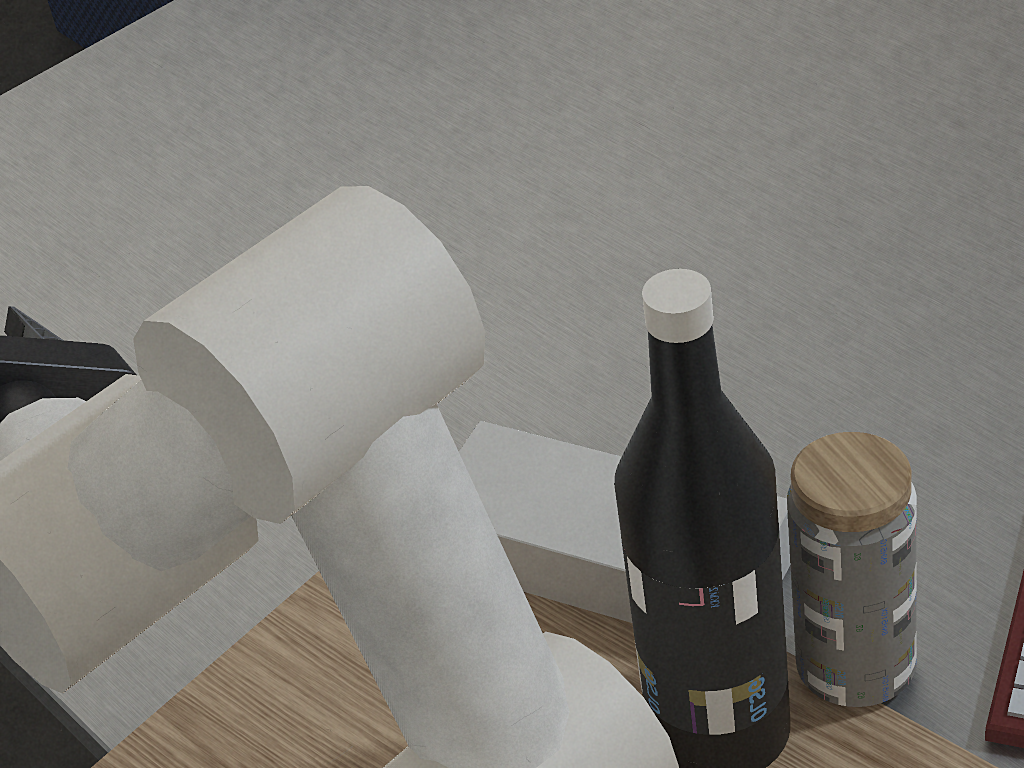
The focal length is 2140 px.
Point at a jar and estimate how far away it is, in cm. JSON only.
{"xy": [853, 568], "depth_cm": 105.1}
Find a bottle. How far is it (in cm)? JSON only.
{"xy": [702, 547], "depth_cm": 98.7}
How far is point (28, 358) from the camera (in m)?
1.066
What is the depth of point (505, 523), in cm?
120.1
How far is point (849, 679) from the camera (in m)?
1.109
